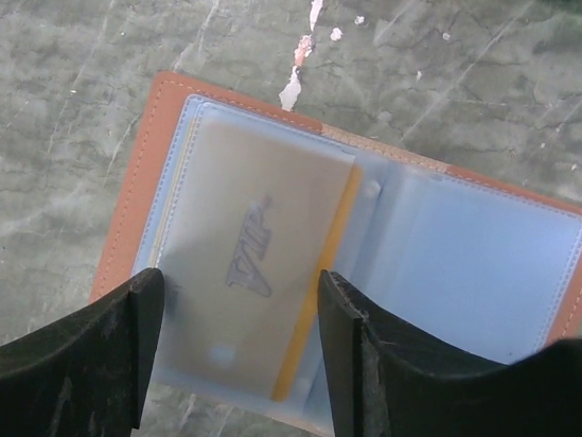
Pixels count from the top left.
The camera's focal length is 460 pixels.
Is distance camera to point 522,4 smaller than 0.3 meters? yep
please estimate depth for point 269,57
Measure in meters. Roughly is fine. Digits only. 0.16
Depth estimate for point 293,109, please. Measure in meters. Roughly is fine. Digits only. 0.16
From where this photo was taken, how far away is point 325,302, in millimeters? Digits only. 129
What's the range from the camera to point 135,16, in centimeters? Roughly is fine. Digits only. 15
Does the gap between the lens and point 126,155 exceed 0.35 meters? nope
